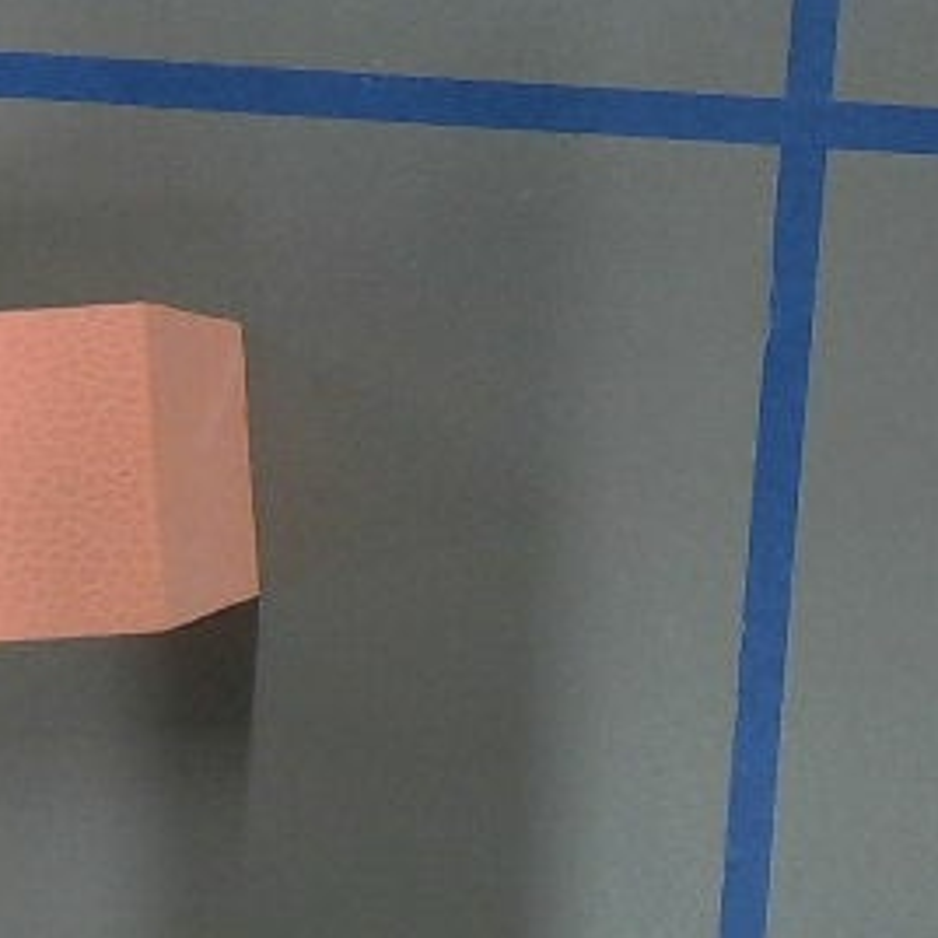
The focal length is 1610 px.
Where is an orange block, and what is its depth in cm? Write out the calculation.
Location: (36, 467)
Edge pixels: (31, 313), (54, 634)
Apparent size = √((54 − 31)² + (634 − 313)²) = 322 px
Real size ≈ 5.9 cm
Distance from the camera = focal length × real size / apparent size = 1610 × 5.9 / 322 = 29.5 cm
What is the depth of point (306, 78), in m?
0.35
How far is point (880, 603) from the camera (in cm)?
34.9
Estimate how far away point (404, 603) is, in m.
0.35
